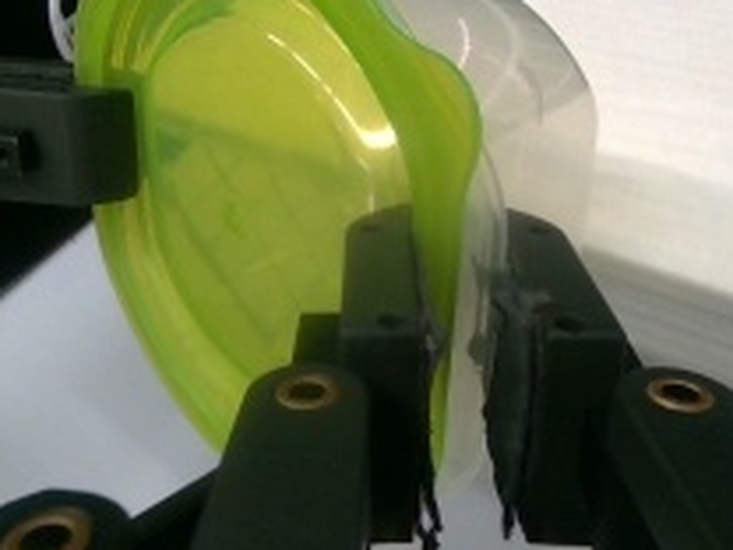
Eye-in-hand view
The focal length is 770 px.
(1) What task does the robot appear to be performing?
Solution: Handling a plastic container
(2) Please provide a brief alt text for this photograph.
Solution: Dark gripper fingers are positioned around the edge of a translucent plastic item with a green part.
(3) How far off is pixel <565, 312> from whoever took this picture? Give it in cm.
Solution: 7.9
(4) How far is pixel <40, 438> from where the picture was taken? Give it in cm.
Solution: 46.8
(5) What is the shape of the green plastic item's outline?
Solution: It is rounded, with a curved rim.
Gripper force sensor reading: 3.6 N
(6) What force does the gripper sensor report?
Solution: 3.6 N
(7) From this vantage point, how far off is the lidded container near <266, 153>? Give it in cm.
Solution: 13.5
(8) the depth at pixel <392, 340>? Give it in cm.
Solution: 7.6
